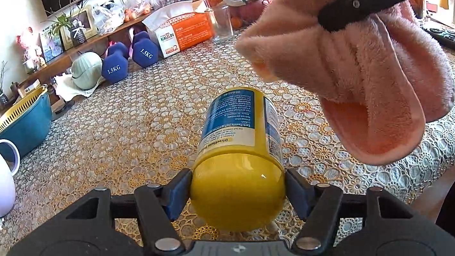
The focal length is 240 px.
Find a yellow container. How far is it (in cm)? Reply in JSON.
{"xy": [238, 191], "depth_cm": 11.3}
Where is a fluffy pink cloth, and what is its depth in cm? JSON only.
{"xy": [381, 78], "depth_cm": 12.5}
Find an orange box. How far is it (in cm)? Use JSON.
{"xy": [183, 31], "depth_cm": 51.3}
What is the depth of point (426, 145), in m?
0.173
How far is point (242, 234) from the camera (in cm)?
15.6
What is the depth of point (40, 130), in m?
0.337
